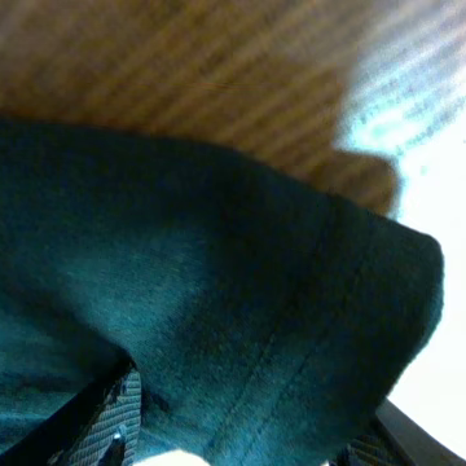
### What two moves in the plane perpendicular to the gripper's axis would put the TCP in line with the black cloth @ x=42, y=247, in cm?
left: 2.9, up: 4.2

